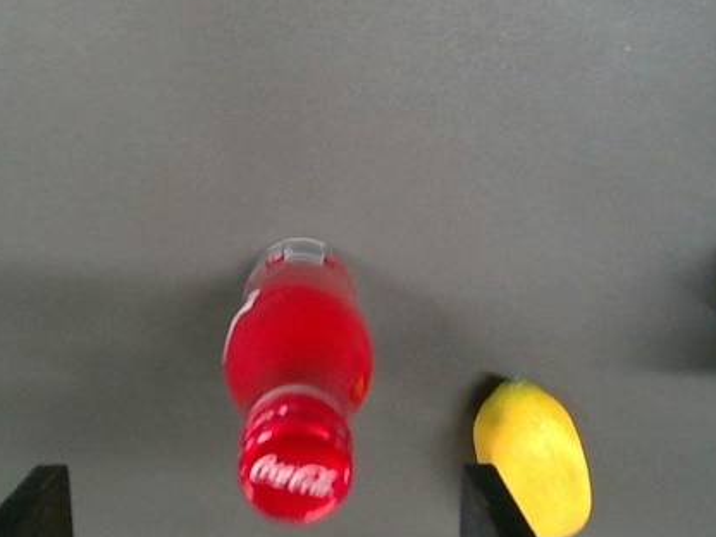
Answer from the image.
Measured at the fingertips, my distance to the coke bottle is 5 centimeters.
